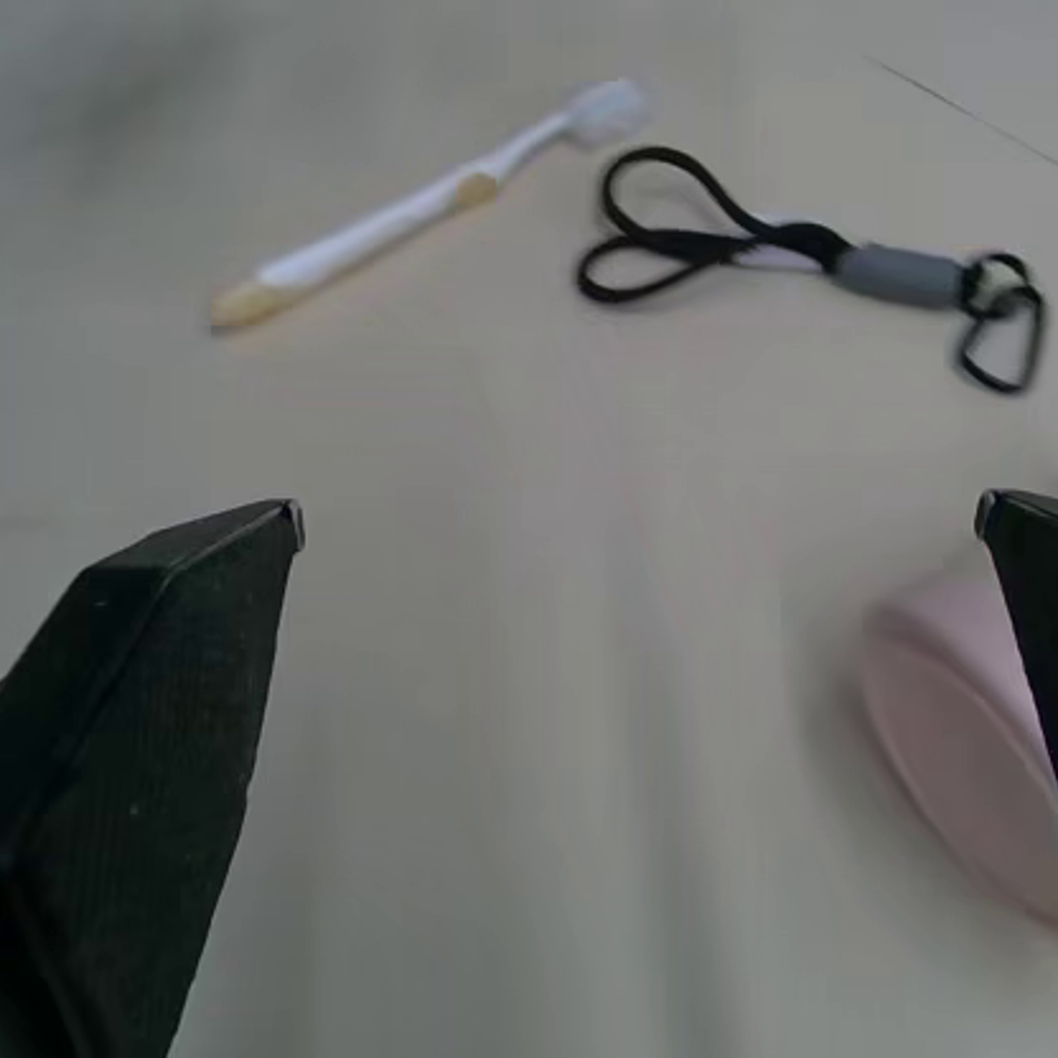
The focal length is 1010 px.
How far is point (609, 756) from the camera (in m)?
0.238
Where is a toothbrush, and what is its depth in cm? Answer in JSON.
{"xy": [604, 115], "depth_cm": 37.6}
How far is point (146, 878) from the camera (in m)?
0.067
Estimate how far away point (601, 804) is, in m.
0.231
